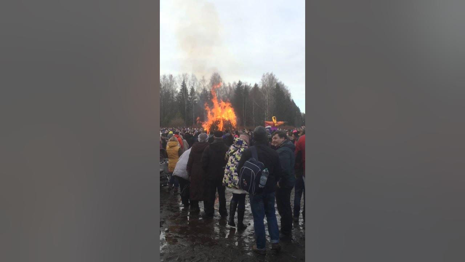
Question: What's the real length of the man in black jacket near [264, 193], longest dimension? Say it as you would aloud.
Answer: one hundred eighty-two centimetres

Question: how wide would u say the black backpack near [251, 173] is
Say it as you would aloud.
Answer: twenty-nine centimetres

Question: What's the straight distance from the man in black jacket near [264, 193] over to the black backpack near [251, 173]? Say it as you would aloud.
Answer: forty-six centimetres

